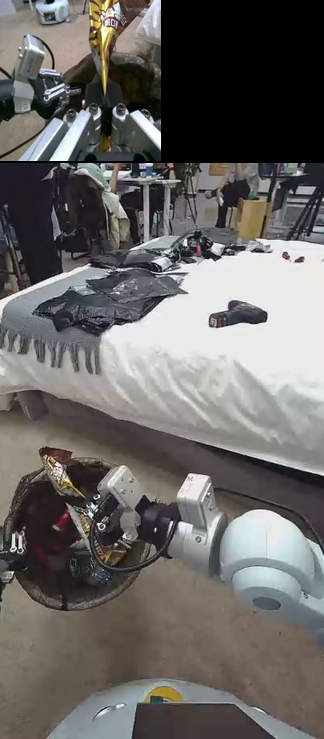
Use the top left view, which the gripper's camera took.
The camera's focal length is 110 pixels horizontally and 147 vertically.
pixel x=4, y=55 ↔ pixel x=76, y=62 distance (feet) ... 2.9
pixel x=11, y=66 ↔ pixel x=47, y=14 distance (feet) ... 3.0
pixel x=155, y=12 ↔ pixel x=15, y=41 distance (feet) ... 5.4
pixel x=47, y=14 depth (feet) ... 5.9
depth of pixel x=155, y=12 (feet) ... 2.5
